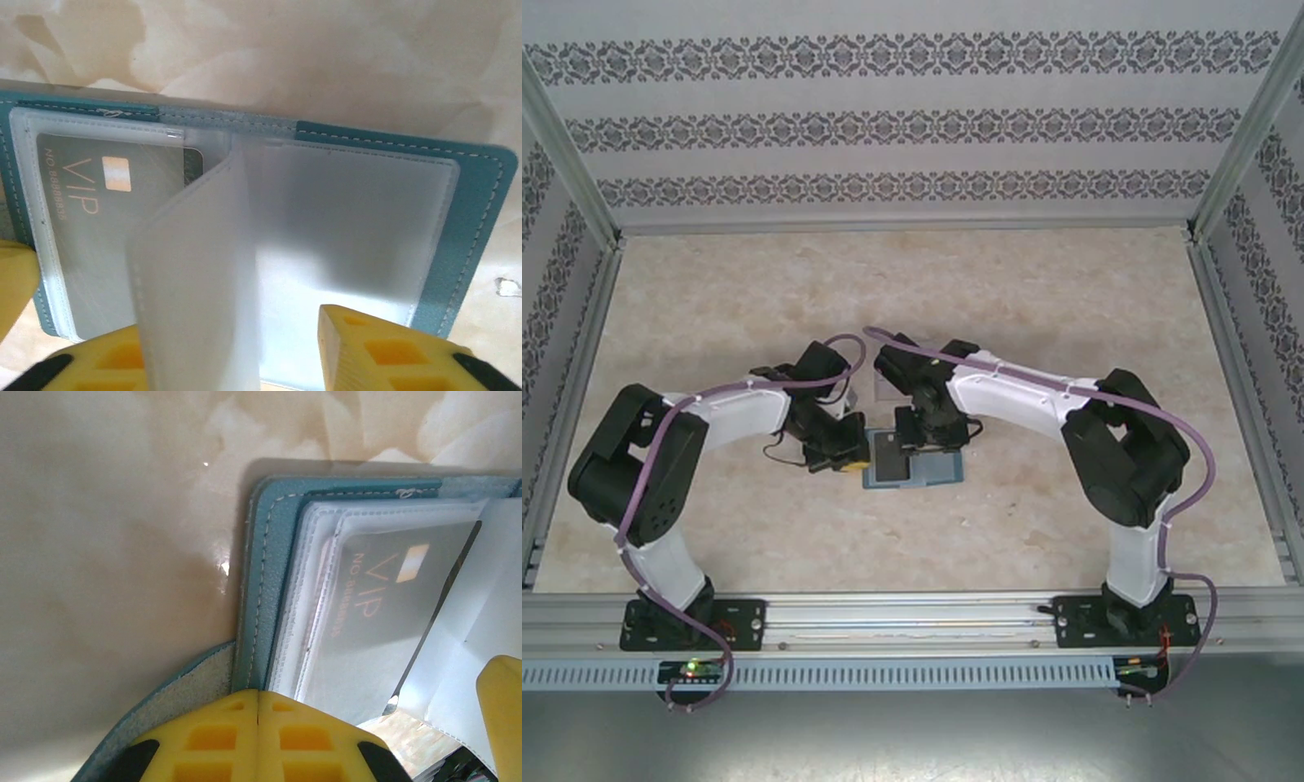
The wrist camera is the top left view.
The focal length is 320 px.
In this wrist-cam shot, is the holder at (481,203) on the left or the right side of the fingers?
Right
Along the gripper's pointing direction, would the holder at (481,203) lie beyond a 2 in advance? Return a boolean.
False
